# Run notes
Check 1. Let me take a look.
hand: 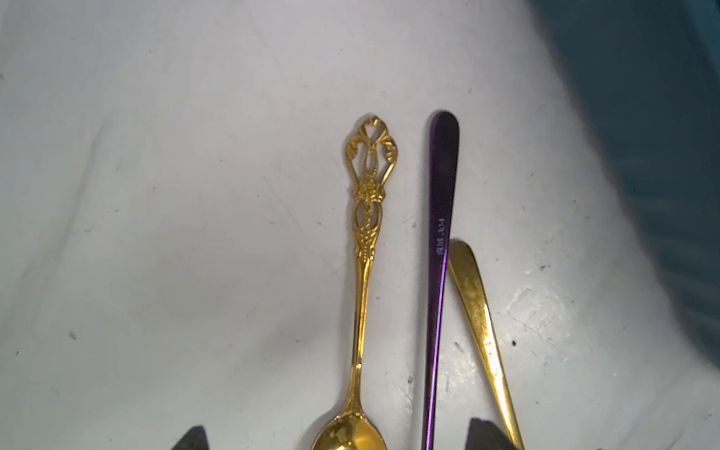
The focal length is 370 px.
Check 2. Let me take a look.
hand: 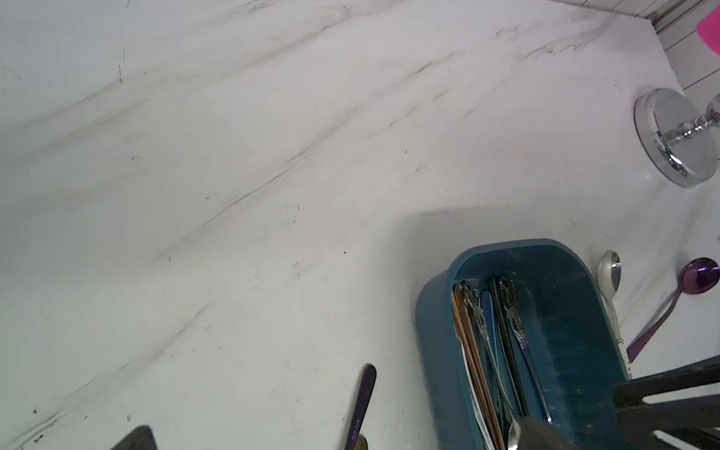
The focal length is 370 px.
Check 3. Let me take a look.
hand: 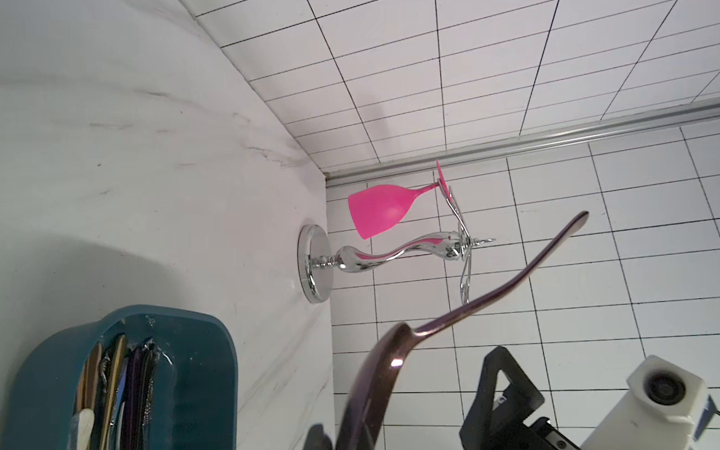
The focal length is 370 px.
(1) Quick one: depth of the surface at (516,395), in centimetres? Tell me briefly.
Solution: It's about 26.9 centimeters away.
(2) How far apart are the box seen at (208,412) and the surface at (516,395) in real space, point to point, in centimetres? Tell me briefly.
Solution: They're about 25.2 centimeters apart.
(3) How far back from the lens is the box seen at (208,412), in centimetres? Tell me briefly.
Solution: Close to 31.5 centimeters.
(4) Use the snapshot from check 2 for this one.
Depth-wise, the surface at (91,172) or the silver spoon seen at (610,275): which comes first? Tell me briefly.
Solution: The surface at (91,172), by the look of it.
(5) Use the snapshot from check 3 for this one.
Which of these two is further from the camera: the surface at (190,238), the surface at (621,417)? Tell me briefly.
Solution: The surface at (190,238) is further away.
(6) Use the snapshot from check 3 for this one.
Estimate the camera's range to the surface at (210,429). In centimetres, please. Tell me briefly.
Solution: 31.2 centimeters.
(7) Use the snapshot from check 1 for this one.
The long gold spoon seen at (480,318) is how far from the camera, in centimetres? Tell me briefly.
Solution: Depth: 15.1 centimeters.
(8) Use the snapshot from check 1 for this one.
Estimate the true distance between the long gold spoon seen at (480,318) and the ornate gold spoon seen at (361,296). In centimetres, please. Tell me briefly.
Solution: About 4.8 centimeters, straight-line.
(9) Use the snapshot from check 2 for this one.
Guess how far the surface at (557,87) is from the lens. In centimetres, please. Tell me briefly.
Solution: It's roughly 52.1 centimeters from the lens.
